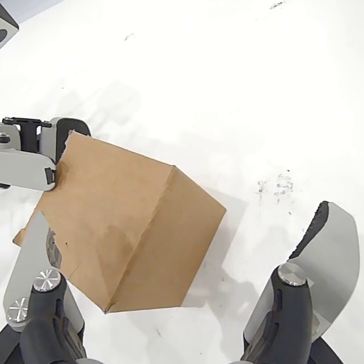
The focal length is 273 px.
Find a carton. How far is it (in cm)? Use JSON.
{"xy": [135, 229], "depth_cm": 12.6}
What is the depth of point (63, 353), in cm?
6.8
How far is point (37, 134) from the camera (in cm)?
25.2
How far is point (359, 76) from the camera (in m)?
0.174
